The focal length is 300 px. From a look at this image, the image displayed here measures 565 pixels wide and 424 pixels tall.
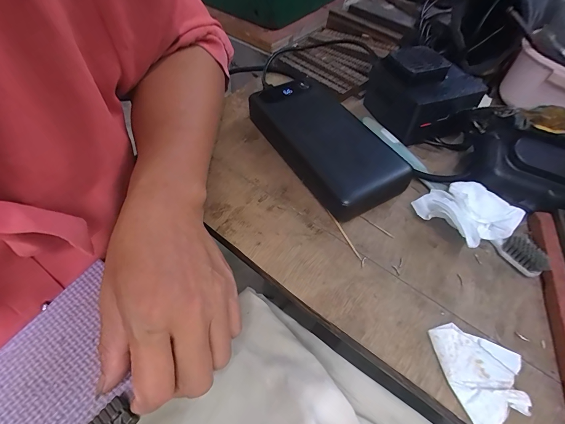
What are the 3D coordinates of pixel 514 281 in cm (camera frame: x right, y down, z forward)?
(15.8, 4.7, 20.7)

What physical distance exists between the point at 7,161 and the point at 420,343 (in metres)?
0.263

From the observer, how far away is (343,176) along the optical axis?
22.9cm

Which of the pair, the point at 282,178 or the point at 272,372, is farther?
the point at 282,178

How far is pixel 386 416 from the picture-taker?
0.192 metres

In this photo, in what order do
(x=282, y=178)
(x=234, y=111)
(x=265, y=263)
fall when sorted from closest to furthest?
(x=265, y=263) → (x=282, y=178) → (x=234, y=111)

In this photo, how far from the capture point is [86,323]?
8.54 inches

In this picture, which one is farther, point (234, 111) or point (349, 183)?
point (234, 111)

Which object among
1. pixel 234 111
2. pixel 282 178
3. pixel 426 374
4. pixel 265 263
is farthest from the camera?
pixel 234 111

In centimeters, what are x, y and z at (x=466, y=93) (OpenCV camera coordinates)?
(15.5, -10.0, 25.6)

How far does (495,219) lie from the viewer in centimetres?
20.9

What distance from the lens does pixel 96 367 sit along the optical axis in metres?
0.200

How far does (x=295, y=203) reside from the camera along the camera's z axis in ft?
0.808

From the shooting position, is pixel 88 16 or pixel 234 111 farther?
pixel 234 111

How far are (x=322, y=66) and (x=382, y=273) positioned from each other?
9.68 inches

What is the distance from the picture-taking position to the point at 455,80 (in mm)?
270

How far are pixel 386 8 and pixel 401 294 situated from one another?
0.398m

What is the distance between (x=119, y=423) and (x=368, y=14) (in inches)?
18.46

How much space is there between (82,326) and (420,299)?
0.767ft

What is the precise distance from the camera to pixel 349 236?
0.227m

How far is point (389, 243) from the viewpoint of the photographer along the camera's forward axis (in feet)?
0.734

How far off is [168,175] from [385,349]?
0.179 meters

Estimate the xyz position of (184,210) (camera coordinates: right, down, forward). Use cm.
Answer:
(-6.5, -0.1, 20.4)
